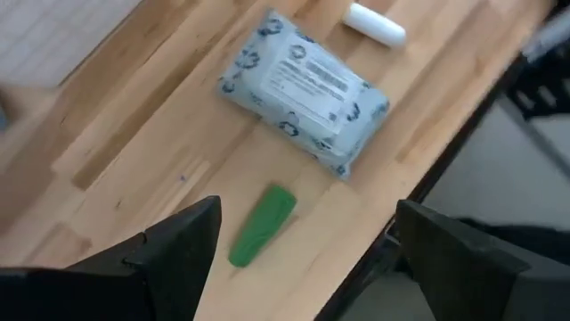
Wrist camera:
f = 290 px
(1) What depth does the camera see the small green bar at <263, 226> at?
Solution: 13.2 in
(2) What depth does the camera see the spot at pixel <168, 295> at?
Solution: 2.8 in
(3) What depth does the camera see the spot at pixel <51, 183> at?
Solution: 12.5 in
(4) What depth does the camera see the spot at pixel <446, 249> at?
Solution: 3.1 in
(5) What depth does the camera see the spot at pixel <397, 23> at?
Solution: 15.2 in
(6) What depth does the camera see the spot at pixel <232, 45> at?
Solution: 13.7 in
